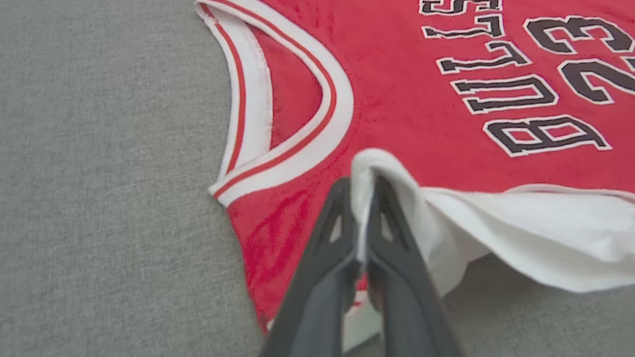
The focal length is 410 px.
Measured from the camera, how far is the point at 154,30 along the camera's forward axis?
27.2cm

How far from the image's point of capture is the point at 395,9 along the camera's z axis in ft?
0.973

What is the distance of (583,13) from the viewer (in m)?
0.304

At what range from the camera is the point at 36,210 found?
0.195 meters

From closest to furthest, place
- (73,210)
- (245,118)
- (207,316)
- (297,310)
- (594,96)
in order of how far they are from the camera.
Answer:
1. (297,310)
2. (207,316)
3. (73,210)
4. (245,118)
5. (594,96)

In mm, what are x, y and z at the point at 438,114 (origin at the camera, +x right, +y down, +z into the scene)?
(72, -38, 235)

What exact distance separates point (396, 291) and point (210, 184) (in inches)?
5.84

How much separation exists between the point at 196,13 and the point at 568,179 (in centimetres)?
25.9

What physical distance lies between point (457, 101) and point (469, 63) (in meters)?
0.040

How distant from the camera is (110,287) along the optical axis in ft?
0.582

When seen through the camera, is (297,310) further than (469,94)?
No

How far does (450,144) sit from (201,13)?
0.624 feet

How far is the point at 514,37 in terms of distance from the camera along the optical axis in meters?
0.281

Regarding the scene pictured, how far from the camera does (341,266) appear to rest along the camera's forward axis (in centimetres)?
7.7

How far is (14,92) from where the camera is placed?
23.6cm

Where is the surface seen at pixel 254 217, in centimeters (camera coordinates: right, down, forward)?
(-2.9, 1.8, 19.2)

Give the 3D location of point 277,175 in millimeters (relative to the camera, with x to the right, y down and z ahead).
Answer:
(-19, -2, 204)

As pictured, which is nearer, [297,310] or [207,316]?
[297,310]

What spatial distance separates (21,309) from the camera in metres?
0.171

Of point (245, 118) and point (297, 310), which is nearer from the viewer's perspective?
point (297, 310)

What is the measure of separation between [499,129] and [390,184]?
0.166 meters

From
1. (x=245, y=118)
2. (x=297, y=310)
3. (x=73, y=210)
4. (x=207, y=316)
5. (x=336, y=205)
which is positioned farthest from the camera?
(x=245, y=118)

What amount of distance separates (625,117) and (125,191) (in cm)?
29.4
